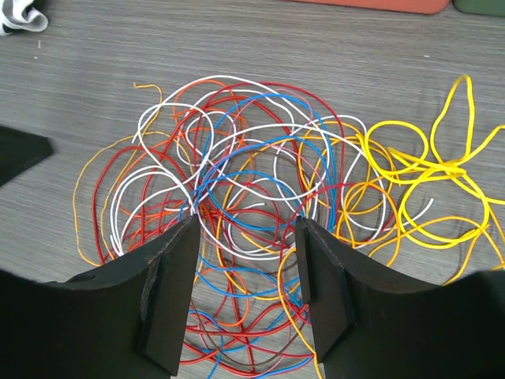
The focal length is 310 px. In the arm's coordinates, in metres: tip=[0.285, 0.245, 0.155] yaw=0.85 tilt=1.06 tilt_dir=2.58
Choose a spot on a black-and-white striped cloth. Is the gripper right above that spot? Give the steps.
Black-and-white striped cloth: pixel (18, 15)
Spot straight below the gripper: (287, 233)
Error right in the picture ≈ -0.308 m
Error up in the picture ≈ 0.250 m
Picture right, in the arm's axes = (cos(yaw), sin(yaw)) = (cos(0.85), sin(0.85)) = (0.660, 0.751)
Picture up, in the arm's axes = (-sin(yaw), cos(yaw)) = (-0.751, 0.660)
Move = error right × picture right + error up × picture up = -0.308 × (0.660, 0.751) + 0.250 × (-0.751, 0.660) = (-0.391, -0.066) m
Target = tip + move = (0.285, 0.245) + (-0.391, -0.066) = (-0.106, 0.179) m
Distance to move = √((-0.391)² + (-0.066)²) = 0.397 m
Lined up (within 0.02 m)? 0.397 ≥ 0.02, so no
